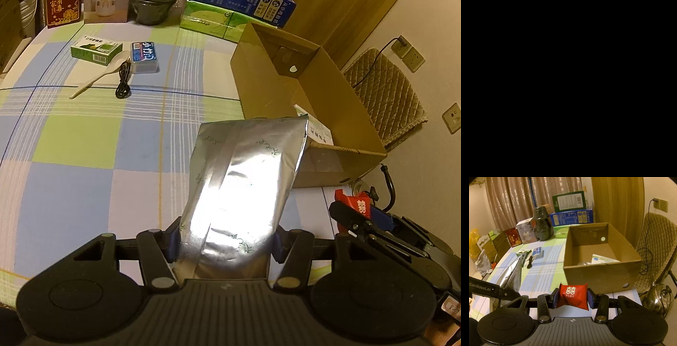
1. Please compute the straight-line distance between the red packet near [573, 296] and the cardboard box near [599, 273]. I need it in inches. Return JSON.
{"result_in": 5.1}
2. what is distance of the red packet near [573, 296] to the camera
I need it in inches. Return JSON.
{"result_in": 4.8}
3. Let me know the depth of the spot at pixel [543, 275]. I need it in inches. Return JSON.
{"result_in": 15.9}
4. How far into the scene is the spot at pixel [655, 255], counting from the camera in inches? Return JSON.
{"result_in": 20.2}
5. The cardboard box near [599, 273] vs the spot at pixel [559, 196], which is nearer the lens? Return JSON.
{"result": "cardboard box near [599, 273]"}
6. Am I right that the spot at pixel [545, 191] is closer to the camera than the spot at pixel [631, 231], or not? Return JSON.
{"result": false}
7. In this picture, how far from the camera is the spot at pixel [596, 248] in inches? Return JSON.
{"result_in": 19.7}
8. Range to the spot at pixel [586, 280] in inches? Return JSON.
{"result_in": 9.7}
